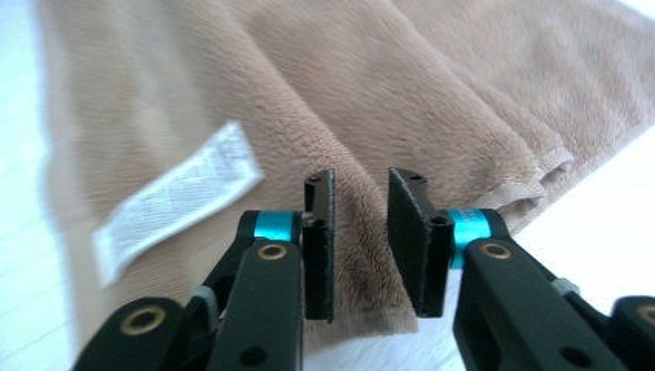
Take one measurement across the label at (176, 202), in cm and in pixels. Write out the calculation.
True span ≈ 8.7 cm
Edges: (96, 264), (250, 147)
Span in pixels = √((250 − 96)² + (264 − 147)²) = 193 px
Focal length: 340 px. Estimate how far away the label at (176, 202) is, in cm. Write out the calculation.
Depth = focal length × true span / span in pixels = 340 × 8.7 / 193 = 15.3 cm
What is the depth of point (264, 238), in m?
0.079
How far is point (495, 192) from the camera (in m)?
0.138
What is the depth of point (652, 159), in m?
0.167
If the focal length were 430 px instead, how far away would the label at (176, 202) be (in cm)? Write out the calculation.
Depth = focal length × true span / span in pixels = 430 × 8.7 / 193 = 19.4 cm
